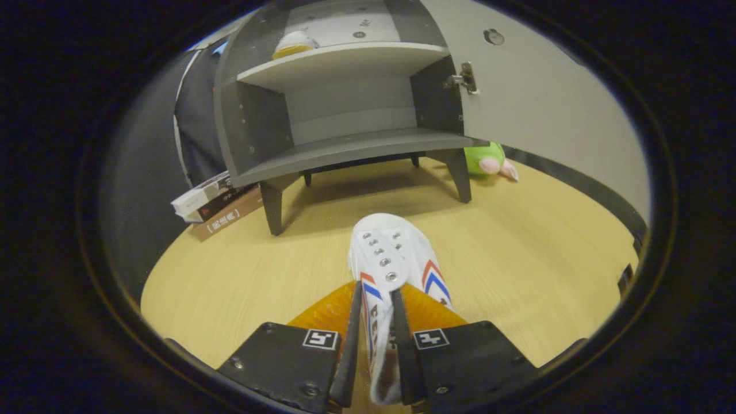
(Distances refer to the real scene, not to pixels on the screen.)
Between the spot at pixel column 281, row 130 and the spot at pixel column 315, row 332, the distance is 43.2 cm.
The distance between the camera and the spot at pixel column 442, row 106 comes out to 28.1 cm.
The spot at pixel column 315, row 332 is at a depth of 6.7 cm.
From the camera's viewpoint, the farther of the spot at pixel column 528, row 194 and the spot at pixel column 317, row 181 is the spot at pixel column 317, row 181.
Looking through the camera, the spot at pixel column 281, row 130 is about 34.5 cm away.
